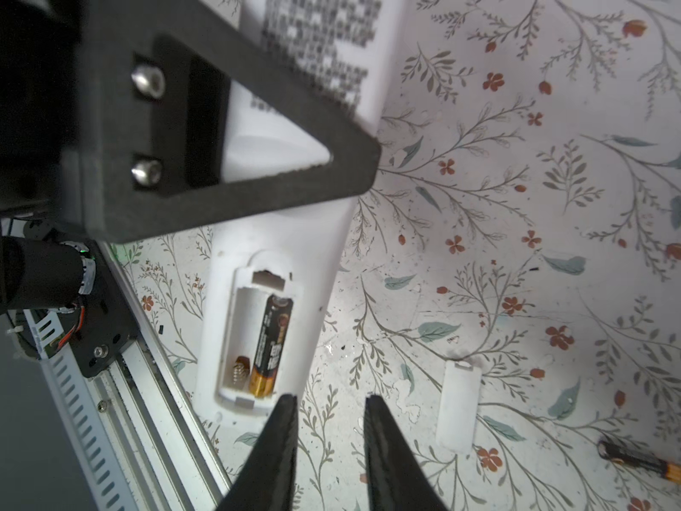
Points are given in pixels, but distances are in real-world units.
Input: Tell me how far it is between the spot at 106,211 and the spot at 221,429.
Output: Estimated: 24.3 cm.
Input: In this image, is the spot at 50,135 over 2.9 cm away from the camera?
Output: yes
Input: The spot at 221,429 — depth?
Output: Approximately 25.3 cm.
